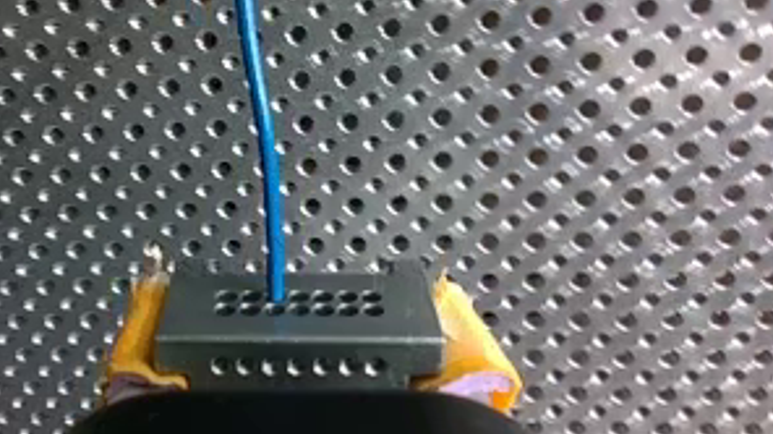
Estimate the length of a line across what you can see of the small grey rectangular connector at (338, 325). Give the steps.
Real span: about 4.0 cm
Edges: (160, 328), (439, 324)
Apparent span = sqrt((439 - 160)^2 + (328 - 324)^2) = 279 px
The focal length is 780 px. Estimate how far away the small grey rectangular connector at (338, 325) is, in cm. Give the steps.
Distance = focal length * real span / apparent span = 780 * 4.0 / 279 = 11.2 cm
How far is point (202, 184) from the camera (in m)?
0.369
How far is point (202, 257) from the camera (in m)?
0.383
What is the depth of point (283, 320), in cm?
11.3
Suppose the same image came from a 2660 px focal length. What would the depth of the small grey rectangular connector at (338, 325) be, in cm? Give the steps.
Distance = focal length * real span / apparent span = 2660 * 4.0 / 279 = 38.1 cm
